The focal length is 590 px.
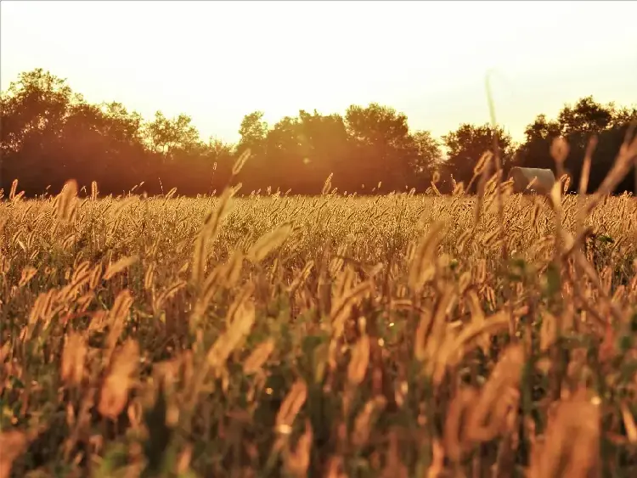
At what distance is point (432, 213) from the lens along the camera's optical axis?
3832mm

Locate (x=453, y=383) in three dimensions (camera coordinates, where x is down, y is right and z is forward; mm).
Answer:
(289, 270, 1175)

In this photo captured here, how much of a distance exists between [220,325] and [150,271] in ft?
1.68

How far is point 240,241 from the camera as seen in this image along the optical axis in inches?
95.4

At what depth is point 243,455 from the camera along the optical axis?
44.0 inches

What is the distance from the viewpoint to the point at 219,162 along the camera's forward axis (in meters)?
34.0

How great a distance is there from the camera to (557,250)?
3.82 feet

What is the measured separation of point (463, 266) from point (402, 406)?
4.82 feet

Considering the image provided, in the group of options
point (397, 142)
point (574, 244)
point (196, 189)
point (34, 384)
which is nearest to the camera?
point (574, 244)

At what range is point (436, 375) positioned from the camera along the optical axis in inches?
38.7

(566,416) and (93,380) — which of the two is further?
(93,380)

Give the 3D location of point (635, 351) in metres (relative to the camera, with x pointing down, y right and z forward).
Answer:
(0.26, 0.72, 1.33)

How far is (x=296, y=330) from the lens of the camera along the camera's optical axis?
133 cm

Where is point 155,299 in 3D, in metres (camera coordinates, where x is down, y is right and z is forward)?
(0.19, -0.52, 1.89)

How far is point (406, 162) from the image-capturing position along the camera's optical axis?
49312mm

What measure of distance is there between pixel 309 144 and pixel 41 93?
1994 centimetres

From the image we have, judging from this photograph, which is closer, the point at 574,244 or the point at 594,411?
the point at 594,411

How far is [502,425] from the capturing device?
1.05 metres

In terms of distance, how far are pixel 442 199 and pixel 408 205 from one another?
5.07 ft

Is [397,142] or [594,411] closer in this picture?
[594,411]

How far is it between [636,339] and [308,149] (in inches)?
1779

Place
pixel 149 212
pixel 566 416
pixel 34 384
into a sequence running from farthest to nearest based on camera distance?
pixel 149 212 → pixel 34 384 → pixel 566 416

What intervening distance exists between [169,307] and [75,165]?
3504 cm
